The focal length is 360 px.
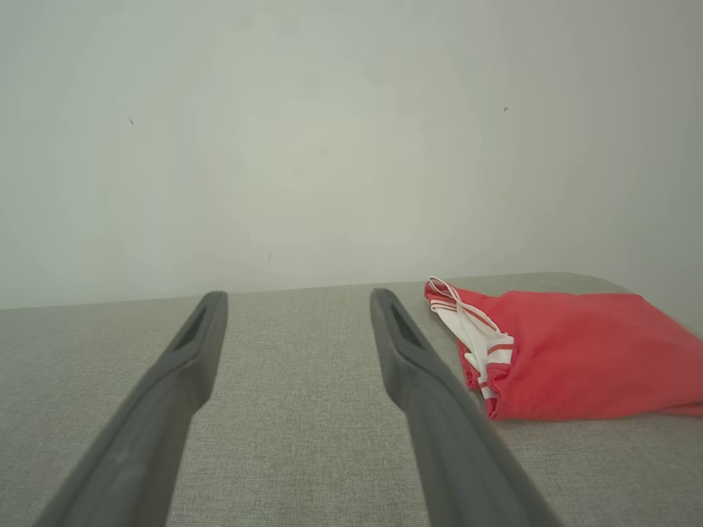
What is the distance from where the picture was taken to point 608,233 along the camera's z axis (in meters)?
0.62

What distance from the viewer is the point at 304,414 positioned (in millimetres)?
254

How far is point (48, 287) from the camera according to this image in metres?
0.62

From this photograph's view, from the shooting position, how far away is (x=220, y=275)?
62.8cm

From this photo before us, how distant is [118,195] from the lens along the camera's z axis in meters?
0.58

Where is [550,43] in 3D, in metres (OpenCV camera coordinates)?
(0.272, -0.302, 0.533)

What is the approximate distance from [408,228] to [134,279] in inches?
19.84

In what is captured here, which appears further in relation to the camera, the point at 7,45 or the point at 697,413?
the point at 7,45

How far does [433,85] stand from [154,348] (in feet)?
1.67

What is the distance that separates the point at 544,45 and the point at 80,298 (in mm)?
873

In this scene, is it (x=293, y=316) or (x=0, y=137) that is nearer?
(x=293, y=316)

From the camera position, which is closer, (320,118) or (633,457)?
(633,457)

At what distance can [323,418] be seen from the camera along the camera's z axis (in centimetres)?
25.2

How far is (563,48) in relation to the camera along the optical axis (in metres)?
0.54

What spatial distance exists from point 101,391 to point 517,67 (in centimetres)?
64.7

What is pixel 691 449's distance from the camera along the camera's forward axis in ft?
0.75

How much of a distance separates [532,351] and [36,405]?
0.40m

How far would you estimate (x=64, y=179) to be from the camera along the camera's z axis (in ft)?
1.85

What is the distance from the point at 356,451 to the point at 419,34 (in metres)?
0.54

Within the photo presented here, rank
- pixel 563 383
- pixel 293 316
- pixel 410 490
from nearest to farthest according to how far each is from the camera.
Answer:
pixel 410 490, pixel 563 383, pixel 293 316

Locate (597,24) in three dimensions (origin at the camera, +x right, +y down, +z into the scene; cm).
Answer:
(33.2, -32.4, 52.7)

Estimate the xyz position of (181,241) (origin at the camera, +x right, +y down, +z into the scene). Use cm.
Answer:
(-30.0, -4.0, 60.6)

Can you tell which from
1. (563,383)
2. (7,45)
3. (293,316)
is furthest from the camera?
(7,45)
